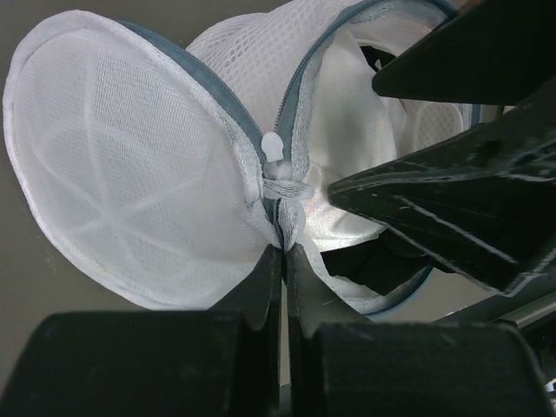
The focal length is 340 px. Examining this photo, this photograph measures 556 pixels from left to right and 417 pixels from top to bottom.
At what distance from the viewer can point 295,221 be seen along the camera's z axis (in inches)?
5.05

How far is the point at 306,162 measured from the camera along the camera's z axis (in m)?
0.128

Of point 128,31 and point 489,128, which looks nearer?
point 489,128

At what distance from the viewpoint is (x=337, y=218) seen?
174mm

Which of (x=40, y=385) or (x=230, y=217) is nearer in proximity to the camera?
(x=40, y=385)

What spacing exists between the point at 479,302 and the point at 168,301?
0.338 m

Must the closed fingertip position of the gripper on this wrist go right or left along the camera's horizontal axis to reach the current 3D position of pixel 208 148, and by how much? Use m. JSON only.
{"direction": "left", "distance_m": 0.029}

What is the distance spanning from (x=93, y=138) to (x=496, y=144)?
15.3cm

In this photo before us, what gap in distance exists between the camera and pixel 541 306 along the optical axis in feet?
1.342

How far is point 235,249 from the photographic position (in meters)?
0.149

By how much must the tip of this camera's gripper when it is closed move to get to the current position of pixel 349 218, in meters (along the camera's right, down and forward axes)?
(0.034, -0.014, 0.028)

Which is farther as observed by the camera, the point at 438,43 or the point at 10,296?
the point at 10,296

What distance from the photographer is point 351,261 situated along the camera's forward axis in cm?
19.2

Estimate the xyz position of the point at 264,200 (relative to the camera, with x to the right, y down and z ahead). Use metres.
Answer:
(-0.007, -0.003, 0.127)

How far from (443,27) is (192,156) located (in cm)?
12.4

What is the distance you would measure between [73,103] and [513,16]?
0.608ft

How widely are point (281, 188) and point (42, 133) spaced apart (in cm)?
12.1

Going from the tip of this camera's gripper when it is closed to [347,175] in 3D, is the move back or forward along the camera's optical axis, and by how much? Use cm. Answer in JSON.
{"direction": "forward", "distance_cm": 2.6}

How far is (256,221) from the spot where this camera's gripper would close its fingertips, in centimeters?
2.6

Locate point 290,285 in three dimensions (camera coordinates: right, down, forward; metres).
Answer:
(0.002, 0.022, 0.099)

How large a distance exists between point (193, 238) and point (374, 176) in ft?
0.277

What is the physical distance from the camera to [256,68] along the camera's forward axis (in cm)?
14.8

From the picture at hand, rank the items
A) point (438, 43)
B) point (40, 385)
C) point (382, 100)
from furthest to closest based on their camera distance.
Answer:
point (382, 100)
point (438, 43)
point (40, 385)

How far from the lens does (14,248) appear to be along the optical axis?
199mm

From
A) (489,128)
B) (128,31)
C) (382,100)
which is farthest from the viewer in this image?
(382,100)

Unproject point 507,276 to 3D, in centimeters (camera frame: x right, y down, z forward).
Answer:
(8.0, 2.4, 12.0)

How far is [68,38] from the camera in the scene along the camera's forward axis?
0.427 feet
